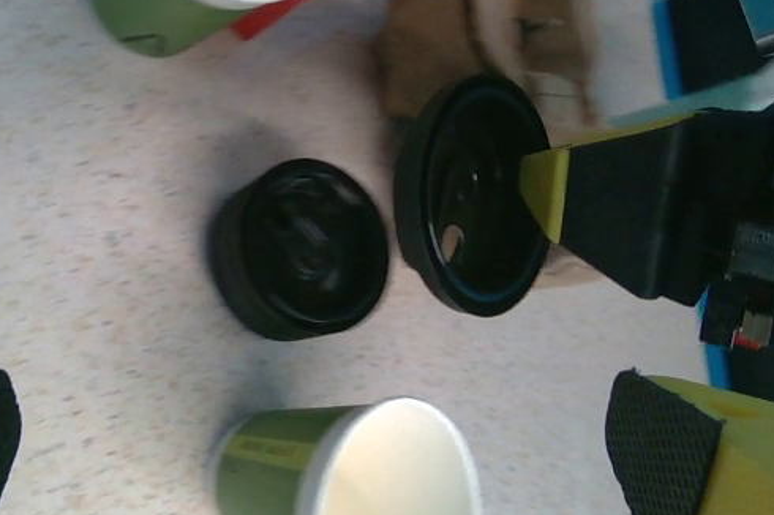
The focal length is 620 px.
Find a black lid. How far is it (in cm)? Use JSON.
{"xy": [469, 236], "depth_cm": 25.6}
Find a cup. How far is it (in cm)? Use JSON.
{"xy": [375, 481], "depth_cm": 26.1}
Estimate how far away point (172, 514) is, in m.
0.293
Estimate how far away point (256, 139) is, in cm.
37.0
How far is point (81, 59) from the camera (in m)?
0.317
